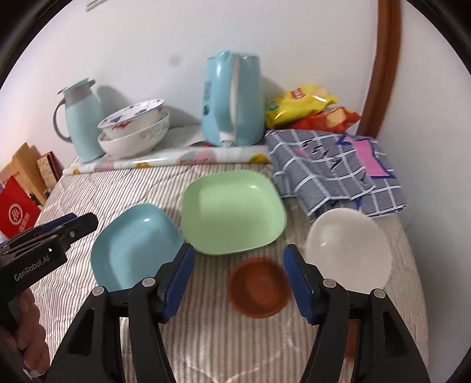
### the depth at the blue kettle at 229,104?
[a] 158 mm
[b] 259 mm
b

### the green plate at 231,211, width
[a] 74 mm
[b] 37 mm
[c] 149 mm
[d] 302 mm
c

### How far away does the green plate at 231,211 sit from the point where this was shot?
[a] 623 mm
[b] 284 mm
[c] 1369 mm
b

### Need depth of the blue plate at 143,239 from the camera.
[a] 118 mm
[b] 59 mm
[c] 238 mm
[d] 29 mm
c

